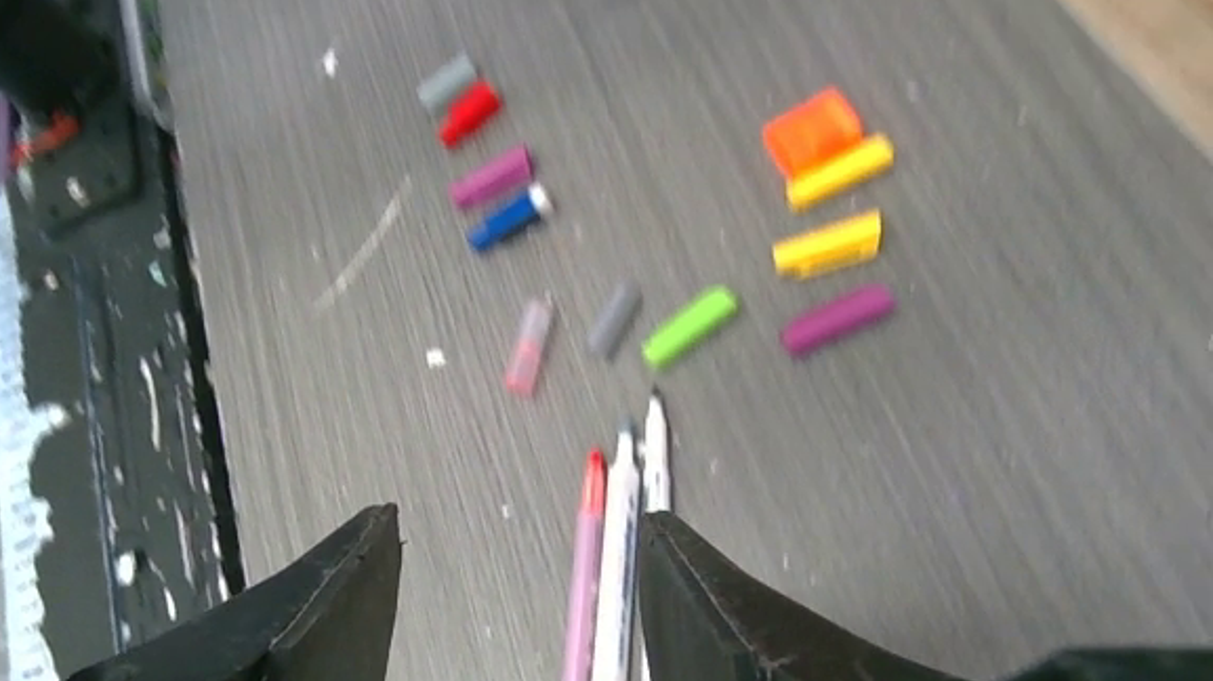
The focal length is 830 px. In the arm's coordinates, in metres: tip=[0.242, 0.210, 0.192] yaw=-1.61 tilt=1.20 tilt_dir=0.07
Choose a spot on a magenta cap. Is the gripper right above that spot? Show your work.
Magenta cap: at (501, 175)
Where the gripper would land: (654, 614)
Offset right in the picture ≈ -0.060 m
Offset up in the picture ≈ 0.197 m
Picture right, in the arm's axes = (cos(yaw), sin(yaw)) = (cos(-1.61), sin(-1.61)) = (-0.039, -0.999)
Picture up, in the arm's axes = (-sin(yaw), cos(yaw)) = (0.999, -0.039)
Move = offset right · picture right + offset up · picture up = -0.060 · (-0.039, -0.999) + 0.197 · (0.999, -0.039) = (0.199, 0.052) m
Goal = tip + move = (0.242, 0.210) + (0.199, 0.052) = (0.441, 0.262) m
Length of the move = √(0.199² + 0.052²) = 0.206 m
Lined up (within 0.02 m)? 0.206 ≥ 0.02, so no
